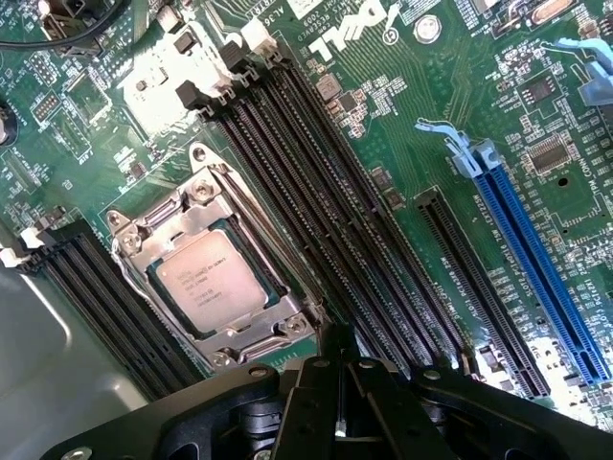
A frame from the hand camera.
Distance from camera to the cpu at x=209, y=277 minus distance to the spot at pixel x=571, y=333: what is it, in centimetres? Leave out the unit. Answer: 3.1
Distance from camera to the spot at pixel x=470, y=344 minus distance to the spot at pixel x=431, y=87: what is it, in centimetres? Leave out the unit. Answer: 2.7
Distance from camera to the spot at pixel x=277, y=237 minus distance to the green motherboard at x=407, y=158: what is it, in centimetres? Leave out the unit. Answer: 2.1
Distance from camera to the spot at pixel x=426, y=136 minus distance to the spot at pixel x=158, y=420: what is it, in centimetres? Leave out the unit. Answer: 4.8
How far apart, point to point, are the spot at pixel x=470, y=344 and the cpu at x=209, y=277, in centimetres? Leave out the unit. Answer: 11.2
Let me know the depth of the spot at pixel x=238, y=363. (in centimetres) Leave out the unit. Answer: 18.0
